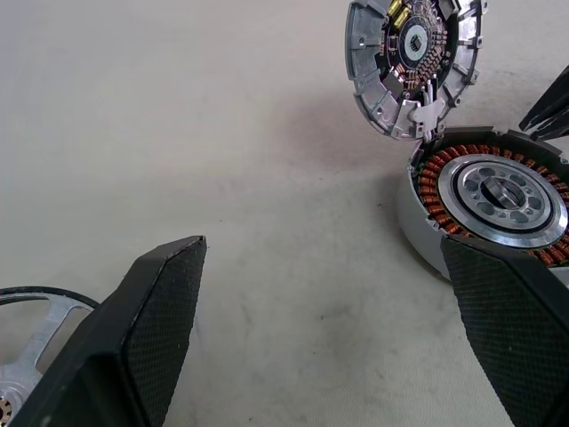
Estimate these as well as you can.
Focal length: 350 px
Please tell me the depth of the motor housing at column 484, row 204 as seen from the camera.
173 millimetres
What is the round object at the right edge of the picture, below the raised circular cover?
An opened electric motor
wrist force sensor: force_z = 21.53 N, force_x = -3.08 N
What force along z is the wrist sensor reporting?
The wrist sensor reports a z force of 21.53 N.
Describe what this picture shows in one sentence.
Two black textured gripper fingers reach over a pale, slightly scuffed surface, with an opened round motor showing copper windings on the right and part of a silvery metal piece at the lower left.
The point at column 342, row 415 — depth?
130 millimetres
